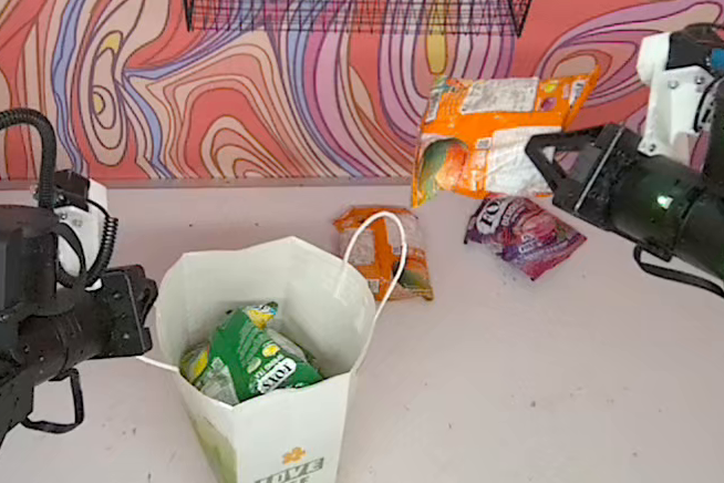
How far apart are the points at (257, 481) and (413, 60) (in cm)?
63.8
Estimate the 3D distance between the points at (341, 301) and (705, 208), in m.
0.404
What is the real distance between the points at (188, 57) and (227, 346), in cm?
47.1
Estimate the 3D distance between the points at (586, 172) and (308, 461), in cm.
39.9
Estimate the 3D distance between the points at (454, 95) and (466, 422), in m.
0.442
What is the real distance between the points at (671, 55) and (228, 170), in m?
0.794
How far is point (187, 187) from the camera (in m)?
1.279
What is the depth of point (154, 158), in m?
1.246
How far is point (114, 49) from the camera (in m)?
1.106
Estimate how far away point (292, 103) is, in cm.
117.8
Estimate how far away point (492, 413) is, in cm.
99.0
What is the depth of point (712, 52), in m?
0.548
